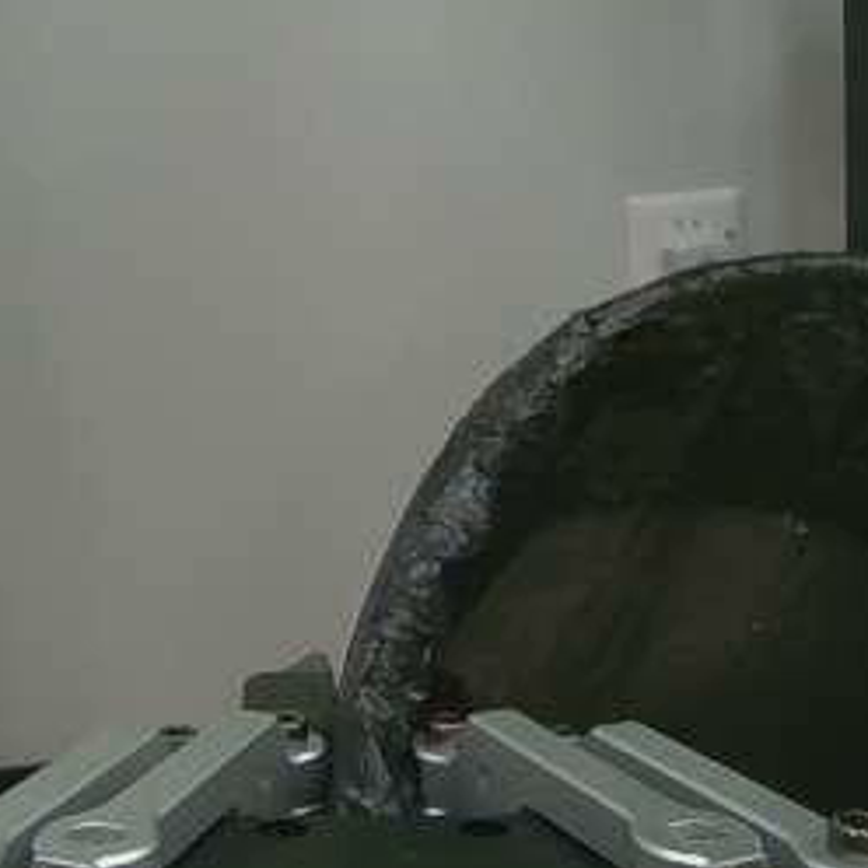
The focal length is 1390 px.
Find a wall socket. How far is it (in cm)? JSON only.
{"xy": [677, 229], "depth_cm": 96.8}
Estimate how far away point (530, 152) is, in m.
0.952
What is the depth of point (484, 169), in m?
0.950
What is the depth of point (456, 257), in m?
0.957
